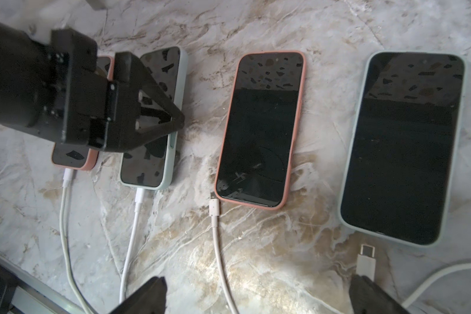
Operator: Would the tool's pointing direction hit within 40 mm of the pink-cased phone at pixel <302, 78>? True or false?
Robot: False
